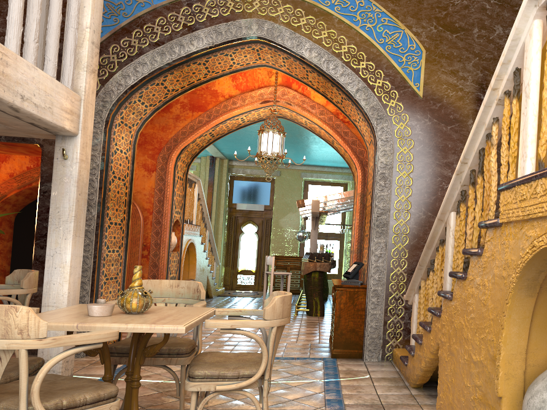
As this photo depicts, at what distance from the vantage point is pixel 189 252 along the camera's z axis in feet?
42.8

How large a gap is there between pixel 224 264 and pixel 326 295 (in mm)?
4314

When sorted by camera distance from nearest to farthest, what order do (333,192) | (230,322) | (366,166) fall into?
(230,322)
(366,166)
(333,192)

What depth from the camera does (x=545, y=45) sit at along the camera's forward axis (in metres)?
6.37

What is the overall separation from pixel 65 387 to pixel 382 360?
4.77 m

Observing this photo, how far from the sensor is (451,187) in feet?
14.5

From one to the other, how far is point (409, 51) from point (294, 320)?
6.16m

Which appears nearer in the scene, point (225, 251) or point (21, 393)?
point (21, 393)

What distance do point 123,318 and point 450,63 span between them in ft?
18.9

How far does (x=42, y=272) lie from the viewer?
7.56 metres

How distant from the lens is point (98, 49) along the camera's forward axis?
5.75 m

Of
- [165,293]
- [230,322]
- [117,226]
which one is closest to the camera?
[230,322]

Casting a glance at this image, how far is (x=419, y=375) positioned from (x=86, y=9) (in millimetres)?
4898

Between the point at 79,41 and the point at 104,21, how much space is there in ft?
8.07

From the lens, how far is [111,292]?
8061 mm

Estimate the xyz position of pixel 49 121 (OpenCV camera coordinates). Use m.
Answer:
(-1.82, -0.68, 4.95)

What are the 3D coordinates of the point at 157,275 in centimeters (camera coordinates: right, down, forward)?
(-213, 136, 1065)

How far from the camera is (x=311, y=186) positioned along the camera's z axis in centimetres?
1852

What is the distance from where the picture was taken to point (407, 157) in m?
7.30

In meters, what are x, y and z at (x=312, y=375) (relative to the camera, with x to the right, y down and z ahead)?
(0.48, 2.04, 6.20)

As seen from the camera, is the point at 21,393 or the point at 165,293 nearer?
the point at 21,393

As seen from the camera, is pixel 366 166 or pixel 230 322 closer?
pixel 230 322

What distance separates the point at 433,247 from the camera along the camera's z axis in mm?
5166
